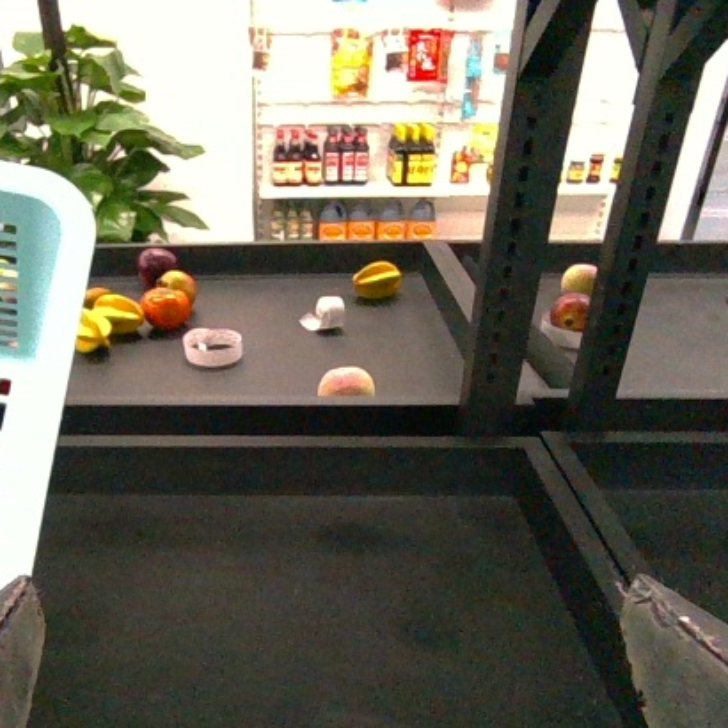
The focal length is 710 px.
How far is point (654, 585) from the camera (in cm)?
10.0
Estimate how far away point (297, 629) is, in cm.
70.4
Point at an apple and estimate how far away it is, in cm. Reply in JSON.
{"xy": [565, 315], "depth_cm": 133.2}
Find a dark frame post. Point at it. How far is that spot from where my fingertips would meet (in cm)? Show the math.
Where the fingertips would meet: pixel (316, 593), depth ≈ 10.0 cm
Dark frame post: pixel (553, 27), depth ≈ 60.4 cm
Forward = object depth - fingertip depth = 60.4 - 10.0 = 50.4 cm
Right of the fingertips ≈ 24.4 cm
Down from the fingertips ≈ -37.4 cm
Straight-line distance = sqrt(forward^2 + right^2 + down^2) = sqrt(50.4^2 + 24.4^2 + (-37.4)^2) = 67.3 cm
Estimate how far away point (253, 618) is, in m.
0.715
